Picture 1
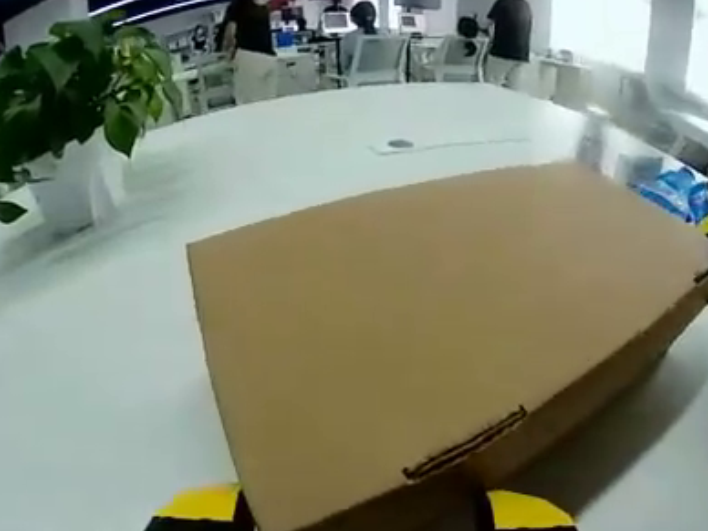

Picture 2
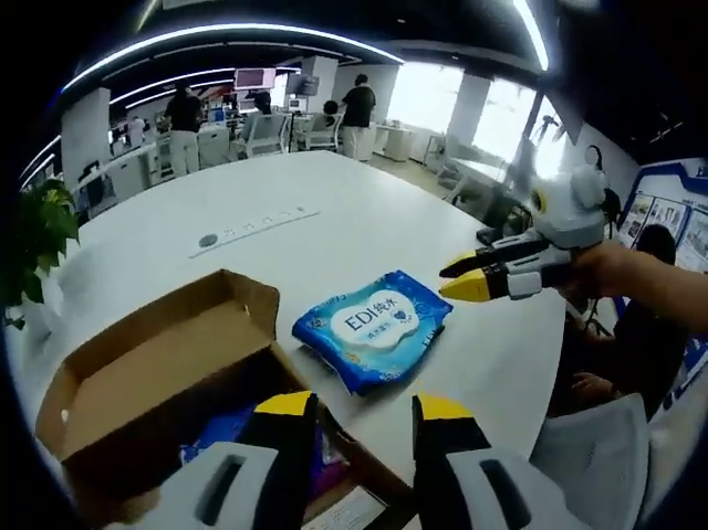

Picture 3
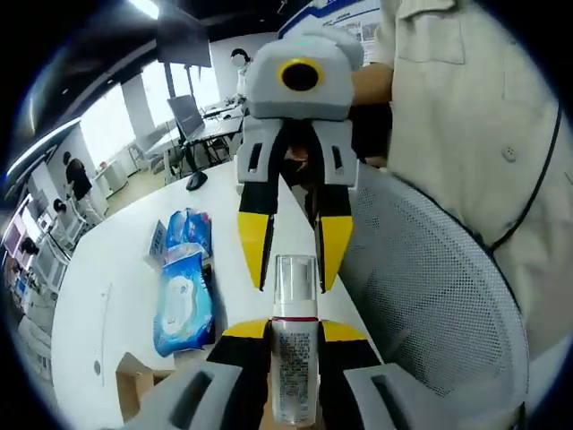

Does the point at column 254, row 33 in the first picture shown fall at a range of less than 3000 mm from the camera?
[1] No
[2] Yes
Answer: [2] Yes
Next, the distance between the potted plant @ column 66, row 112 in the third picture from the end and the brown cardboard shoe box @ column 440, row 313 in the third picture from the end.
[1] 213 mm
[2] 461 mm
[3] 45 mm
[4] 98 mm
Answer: [2] 461 mm
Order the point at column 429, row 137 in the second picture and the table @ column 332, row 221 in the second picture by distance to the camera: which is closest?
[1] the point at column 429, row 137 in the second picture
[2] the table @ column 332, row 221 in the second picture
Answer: [2] the table @ column 332, row 221 in the second picture
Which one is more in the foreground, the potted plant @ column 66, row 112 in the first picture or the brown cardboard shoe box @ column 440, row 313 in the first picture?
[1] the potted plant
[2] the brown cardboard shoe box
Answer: [2] the brown cardboard shoe box
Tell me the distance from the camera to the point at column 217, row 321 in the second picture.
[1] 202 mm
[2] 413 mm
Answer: [1] 202 mm
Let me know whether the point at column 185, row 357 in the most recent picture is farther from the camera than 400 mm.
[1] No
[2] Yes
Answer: [1] No
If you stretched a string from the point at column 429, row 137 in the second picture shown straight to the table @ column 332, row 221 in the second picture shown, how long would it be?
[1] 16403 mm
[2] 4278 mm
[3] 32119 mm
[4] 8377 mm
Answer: [2] 4278 mm
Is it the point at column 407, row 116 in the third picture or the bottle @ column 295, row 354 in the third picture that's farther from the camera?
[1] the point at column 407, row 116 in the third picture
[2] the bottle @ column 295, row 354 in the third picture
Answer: [1] the point at column 407, row 116 in the third picture
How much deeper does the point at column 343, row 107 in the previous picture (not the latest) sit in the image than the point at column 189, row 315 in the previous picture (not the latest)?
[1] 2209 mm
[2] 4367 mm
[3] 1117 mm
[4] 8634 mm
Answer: [1] 2209 mm
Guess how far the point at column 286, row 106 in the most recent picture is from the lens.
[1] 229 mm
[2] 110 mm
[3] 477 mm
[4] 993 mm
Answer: [2] 110 mm
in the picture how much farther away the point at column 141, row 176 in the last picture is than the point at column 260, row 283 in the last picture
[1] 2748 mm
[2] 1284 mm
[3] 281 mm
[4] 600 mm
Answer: [1] 2748 mm
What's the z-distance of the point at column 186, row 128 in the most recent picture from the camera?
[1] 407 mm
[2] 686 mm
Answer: [2] 686 mm
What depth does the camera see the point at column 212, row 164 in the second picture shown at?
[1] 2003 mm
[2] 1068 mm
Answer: [1] 2003 mm
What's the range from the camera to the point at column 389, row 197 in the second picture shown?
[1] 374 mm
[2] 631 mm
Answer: [2] 631 mm
